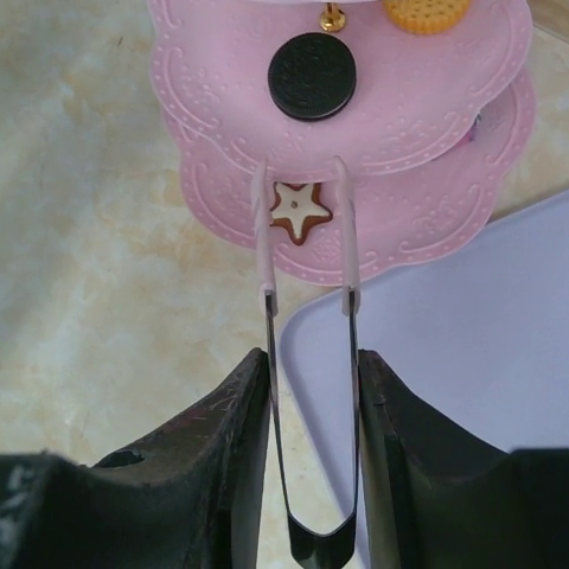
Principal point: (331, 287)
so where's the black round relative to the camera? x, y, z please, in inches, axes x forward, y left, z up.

(10.4, 0.4, 4.4)

